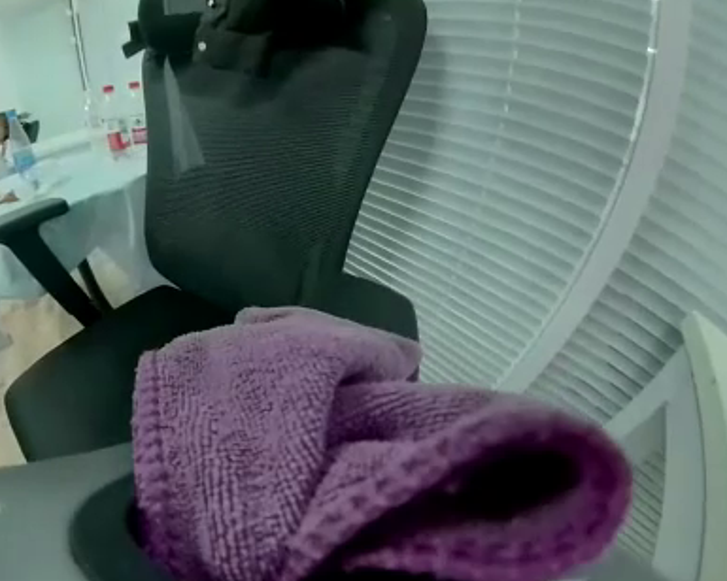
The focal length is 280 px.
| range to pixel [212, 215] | 440 mm |
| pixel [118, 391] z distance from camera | 347 mm |
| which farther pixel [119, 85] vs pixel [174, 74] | pixel [119, 85] |
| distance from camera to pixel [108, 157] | 578 mm |
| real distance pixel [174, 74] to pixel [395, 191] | 465 mm |
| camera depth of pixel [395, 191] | 480 mm |
